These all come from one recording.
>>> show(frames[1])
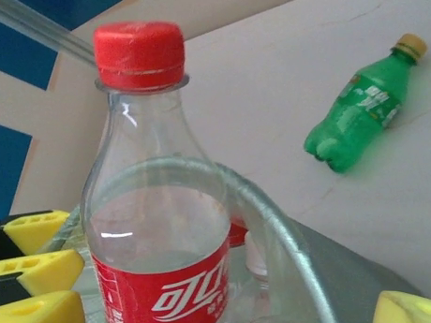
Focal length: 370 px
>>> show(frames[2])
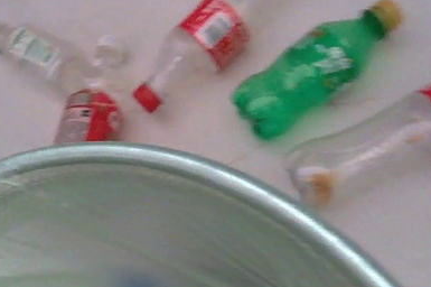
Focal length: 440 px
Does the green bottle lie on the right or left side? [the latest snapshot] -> Right
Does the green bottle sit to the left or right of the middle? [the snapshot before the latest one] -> Right
